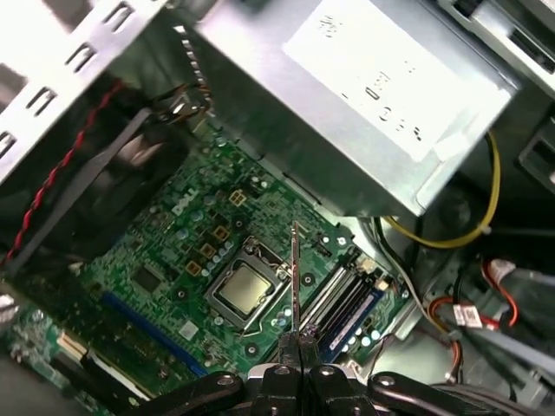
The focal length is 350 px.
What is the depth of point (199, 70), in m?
0.20
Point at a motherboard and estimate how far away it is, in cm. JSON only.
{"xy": [186, 302], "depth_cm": 28.5}
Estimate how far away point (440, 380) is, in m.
0.32
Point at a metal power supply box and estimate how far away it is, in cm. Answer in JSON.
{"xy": [365, 97], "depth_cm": 15.2}
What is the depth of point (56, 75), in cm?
12.9
